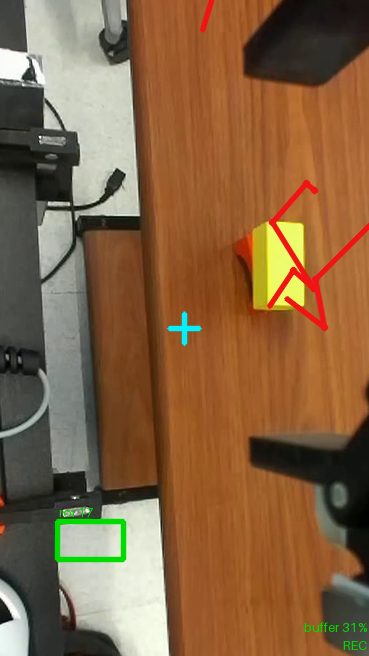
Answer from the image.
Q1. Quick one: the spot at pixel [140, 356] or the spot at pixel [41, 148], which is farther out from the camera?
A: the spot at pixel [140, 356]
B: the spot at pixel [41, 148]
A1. A: the spot at pixel [140, 356]

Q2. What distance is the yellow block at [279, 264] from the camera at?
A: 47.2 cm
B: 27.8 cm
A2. A: 47.2 cm

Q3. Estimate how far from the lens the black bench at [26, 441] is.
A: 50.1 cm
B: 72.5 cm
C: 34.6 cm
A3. A: 50.1 cm

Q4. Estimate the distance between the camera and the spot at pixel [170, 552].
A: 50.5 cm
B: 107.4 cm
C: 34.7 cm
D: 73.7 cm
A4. A: 50.5 cm

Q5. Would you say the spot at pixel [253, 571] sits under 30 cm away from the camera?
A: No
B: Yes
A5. A: No

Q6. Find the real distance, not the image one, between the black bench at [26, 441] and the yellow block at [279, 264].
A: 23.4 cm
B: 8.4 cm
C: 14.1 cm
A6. A: 23.4 cm

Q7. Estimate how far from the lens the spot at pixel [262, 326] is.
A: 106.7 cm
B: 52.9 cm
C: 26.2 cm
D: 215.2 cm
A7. B: 52.9 cm

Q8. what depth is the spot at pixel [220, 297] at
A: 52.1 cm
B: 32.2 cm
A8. A: 52.1 cm

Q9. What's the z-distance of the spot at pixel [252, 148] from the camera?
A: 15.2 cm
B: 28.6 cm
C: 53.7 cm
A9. C: 53.7 cm

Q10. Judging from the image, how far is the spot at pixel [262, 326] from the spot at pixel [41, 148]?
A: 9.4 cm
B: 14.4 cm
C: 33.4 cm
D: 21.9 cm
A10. D: 21.9 cm

